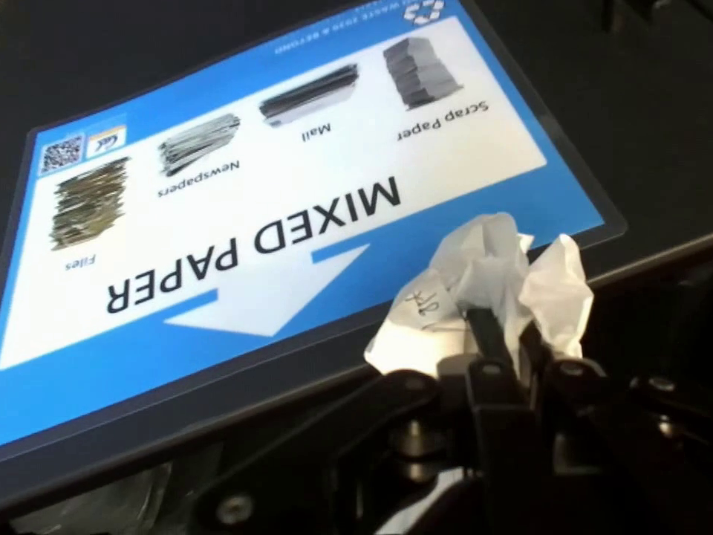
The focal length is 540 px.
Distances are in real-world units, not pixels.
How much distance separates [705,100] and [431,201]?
125 millimetres

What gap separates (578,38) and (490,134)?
2.98 inches

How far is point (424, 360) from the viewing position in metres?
0.159

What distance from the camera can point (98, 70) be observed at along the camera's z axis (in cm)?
40.1

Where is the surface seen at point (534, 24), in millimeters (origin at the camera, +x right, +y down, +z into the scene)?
(95, -130, 285)

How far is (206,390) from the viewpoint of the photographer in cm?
22.2

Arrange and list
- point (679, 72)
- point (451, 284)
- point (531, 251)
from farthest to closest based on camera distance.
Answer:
point (679, 72) → point (531, 251) → point (451, 284)

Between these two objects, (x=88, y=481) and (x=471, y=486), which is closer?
(x=471, y=486)

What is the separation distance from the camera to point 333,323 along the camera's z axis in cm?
21.9

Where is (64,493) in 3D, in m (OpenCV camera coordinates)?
(-0.117, 0.091, 0.230)

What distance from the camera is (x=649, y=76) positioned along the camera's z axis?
0.788 feet

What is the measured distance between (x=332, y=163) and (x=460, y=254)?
124mm

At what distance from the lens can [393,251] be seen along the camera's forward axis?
23.0 cm

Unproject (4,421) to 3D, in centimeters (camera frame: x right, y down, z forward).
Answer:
(-14.9, 6.6, 24.5)

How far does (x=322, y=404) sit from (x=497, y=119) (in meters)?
0.153

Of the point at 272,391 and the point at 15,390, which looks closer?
the point at 272,391

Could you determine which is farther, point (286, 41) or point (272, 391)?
point (286, 41)

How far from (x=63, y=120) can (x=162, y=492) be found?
0.250 meters

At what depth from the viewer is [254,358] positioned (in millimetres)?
222

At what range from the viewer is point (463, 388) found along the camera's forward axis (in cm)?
12.3

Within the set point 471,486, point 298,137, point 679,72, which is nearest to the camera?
point 471,486

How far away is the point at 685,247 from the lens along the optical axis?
0.193 meters

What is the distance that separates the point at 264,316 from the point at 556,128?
0.154 meters
